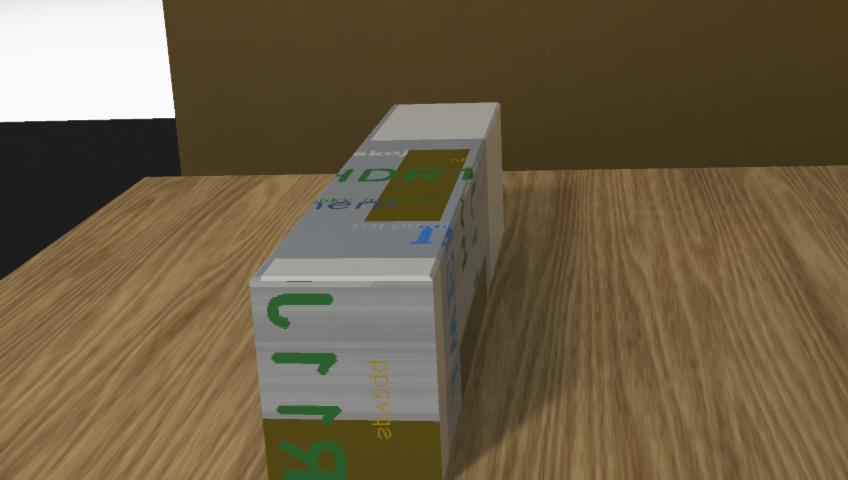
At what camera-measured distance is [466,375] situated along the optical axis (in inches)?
11.70

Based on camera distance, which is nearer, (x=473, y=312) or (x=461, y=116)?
(x=473, y=312)

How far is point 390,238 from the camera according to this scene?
0.861ft

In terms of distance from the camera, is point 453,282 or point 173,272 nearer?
point 453,282

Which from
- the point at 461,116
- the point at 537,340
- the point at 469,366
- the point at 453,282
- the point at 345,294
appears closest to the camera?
the point at 345,294

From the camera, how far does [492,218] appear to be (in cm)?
37.6

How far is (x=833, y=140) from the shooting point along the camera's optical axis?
1.863 feet

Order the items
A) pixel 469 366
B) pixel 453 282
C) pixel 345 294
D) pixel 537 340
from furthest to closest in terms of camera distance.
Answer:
pixel 537 340
pixel 469 366
pixel 453 282
pixel 345 294

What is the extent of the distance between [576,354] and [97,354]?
5.20 inches

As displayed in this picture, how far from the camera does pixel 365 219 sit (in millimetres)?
278

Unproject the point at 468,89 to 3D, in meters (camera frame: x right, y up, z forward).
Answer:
(0.022, 0.074, 0.583)

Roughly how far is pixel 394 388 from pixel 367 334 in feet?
0.042

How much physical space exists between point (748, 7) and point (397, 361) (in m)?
0.373

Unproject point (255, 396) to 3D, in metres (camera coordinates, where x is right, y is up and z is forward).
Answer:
(-0.042, -0.039, 0.299)

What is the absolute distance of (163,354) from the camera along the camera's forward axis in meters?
0.329

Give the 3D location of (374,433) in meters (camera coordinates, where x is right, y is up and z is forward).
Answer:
(-0.010, -0.040, 0.248)

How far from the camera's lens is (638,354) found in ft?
1.027

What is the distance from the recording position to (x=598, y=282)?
0.368 metres

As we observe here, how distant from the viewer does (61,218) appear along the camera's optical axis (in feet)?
11.188

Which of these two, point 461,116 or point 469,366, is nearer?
point 469,366

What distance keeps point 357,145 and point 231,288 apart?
229mm

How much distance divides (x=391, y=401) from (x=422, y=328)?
1.8cm

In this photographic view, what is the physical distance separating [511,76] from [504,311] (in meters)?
0.251
